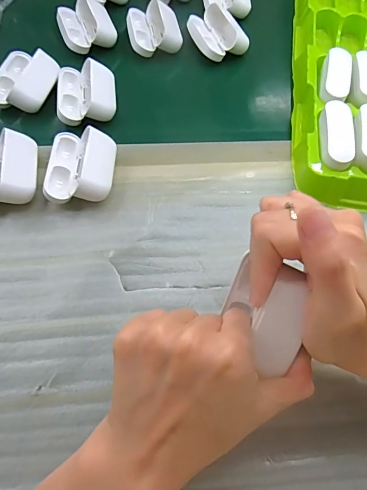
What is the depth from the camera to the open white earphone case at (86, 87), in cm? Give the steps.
Edges: (90, 57), (90, 119)
Real size across the line of sight ≈ 5.8 cm
Size in pixels = 119 - 57 = 62 px
Focal length ≈ 370 px
Depth = focal length × real size / size in pixels = 370 × 5.8 / 62 = 34.6 cm
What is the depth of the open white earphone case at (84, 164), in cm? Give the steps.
Edges: (88, 125), (88, 201)
Real size across the line of sight ≈ 6.2 cm
Size in pixels = 201 - 125 = 76 px
Depth = focal length × real size / size in pixels = 370 × 6.2 / 76 = 30.2 cm
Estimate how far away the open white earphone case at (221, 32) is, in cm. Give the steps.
Edges: (208, 6), (241, 55)
Real size across the line of sight ≈ 6.4 cm
Size in pixels = √((241 - 208)² + (55 - 6)²) = 59 px
Depth = focal length × real size / size in pixels = 370 × 6.4 / 59 = 40.1 cm
